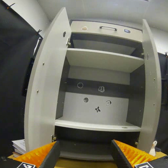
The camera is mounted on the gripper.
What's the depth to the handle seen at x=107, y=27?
0.589m
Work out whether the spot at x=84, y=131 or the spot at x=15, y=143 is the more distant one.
the spot at x=84, y=131
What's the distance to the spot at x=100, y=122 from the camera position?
0.695m
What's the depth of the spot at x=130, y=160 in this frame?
0.072m
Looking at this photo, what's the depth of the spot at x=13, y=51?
0.762m
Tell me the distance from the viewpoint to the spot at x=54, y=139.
0.422m
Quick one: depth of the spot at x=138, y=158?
0.073m
